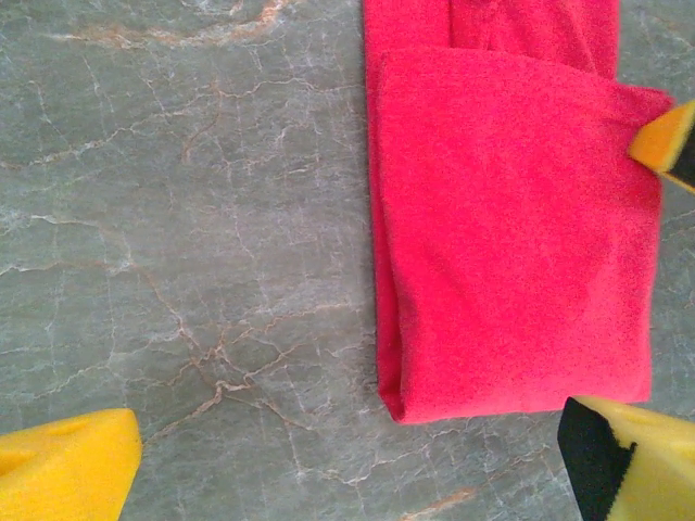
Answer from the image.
What forward advance puts the fingertips level with the red cloth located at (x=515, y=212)? Tell me briefly.
14.3 cm more.
Relative to my gripper, is the red cloth on the left or the right? Tell me briefly.
Right, that's it.
